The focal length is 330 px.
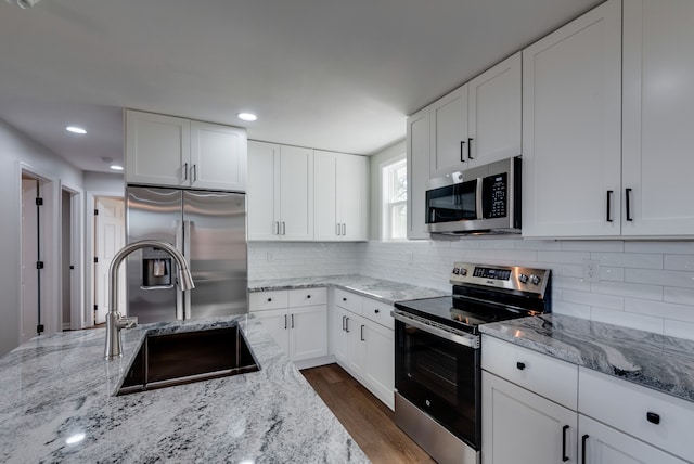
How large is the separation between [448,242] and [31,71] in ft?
9.96

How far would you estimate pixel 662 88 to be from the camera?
50.1 inches

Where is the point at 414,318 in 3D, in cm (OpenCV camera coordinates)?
(43, 55, 211)

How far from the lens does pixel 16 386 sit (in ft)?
3.14

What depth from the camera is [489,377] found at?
1643mm

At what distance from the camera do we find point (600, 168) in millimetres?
1457

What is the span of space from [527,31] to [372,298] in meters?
1.99

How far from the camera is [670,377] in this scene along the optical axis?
1080mm

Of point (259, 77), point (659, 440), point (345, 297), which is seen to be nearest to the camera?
point (659, 440)

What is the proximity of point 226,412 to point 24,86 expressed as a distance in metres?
2.65

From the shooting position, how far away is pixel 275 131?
312cm

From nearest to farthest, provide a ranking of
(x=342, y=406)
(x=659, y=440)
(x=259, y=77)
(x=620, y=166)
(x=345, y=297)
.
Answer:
1. (x=659, y=440)
2. (x=620, y=166)
3. (x=259, y=77)
4. (x=342, y=406)
5. (x=345, y=297)

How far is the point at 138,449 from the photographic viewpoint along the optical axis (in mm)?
674

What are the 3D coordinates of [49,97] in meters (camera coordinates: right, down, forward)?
(-2.09, -0.95, 2.33)

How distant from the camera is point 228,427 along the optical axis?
749 mm

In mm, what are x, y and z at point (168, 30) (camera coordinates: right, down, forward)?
(-874, -986, 1626)

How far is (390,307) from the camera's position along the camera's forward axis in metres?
2.47

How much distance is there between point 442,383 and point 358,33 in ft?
6.37

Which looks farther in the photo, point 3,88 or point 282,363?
point 3,88

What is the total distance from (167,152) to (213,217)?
0.63m

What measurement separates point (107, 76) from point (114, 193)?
364cm

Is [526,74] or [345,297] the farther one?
[345,297]

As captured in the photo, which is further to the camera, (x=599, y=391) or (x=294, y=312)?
(x=294, y=312)
